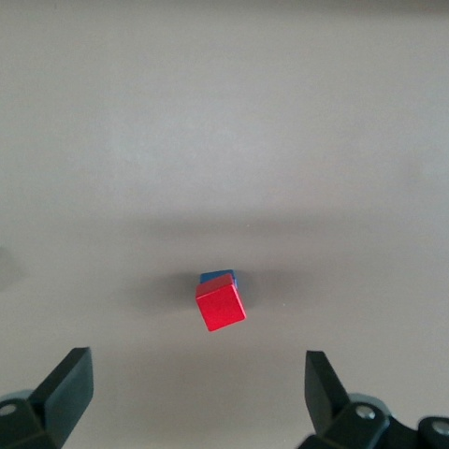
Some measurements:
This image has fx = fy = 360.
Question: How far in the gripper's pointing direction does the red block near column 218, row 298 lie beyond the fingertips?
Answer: 10.7 inches

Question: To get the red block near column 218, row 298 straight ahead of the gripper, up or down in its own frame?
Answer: down

